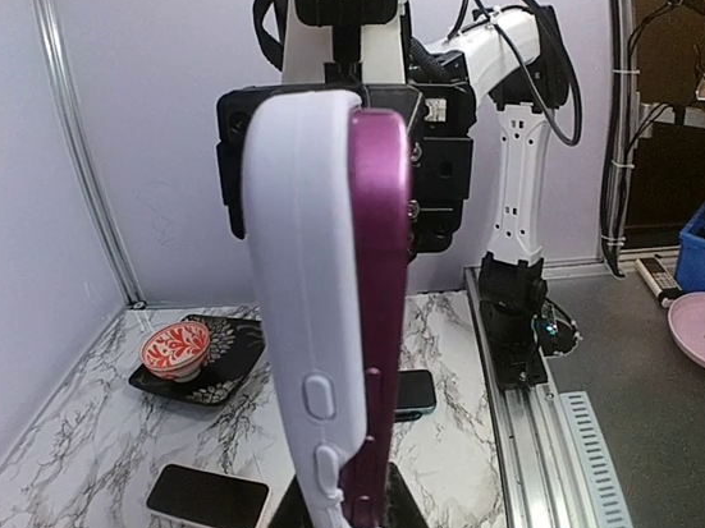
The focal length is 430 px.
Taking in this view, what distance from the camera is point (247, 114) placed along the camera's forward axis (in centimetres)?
14.7

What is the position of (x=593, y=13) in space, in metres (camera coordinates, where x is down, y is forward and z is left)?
(-0.404, 0.545, -0.393)

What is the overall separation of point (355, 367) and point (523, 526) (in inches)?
17.01

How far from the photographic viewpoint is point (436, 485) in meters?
0.42

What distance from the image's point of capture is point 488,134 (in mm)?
674

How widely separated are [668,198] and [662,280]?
279mm

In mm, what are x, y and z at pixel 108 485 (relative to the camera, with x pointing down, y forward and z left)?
(291, 451, 317)

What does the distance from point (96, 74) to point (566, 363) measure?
3.128ft

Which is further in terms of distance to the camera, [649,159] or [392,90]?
[649,159]

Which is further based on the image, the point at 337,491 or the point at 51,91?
the point at 51,91

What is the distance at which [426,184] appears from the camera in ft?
0.57

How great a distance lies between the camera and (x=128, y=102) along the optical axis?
27.83 inches

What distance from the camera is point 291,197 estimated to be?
4.3 cm

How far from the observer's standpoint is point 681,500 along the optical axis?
32.3 centimetres

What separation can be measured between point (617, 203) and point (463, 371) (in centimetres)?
43.0

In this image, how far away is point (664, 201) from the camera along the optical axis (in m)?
0.79

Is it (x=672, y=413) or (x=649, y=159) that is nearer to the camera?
(x=672, y=413)

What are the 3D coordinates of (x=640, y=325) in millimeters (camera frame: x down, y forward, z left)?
(98, 575, -455)

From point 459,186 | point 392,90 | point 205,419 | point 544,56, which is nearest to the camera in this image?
point 392,90

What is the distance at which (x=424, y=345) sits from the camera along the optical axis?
2.057ft

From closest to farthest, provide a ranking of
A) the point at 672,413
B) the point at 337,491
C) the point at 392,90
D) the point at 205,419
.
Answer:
the point at 337,491, the point at 392,90, the point at 672,413, the point at 205,419

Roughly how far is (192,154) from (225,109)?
65.7 cm

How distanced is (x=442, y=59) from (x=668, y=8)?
1.426ft
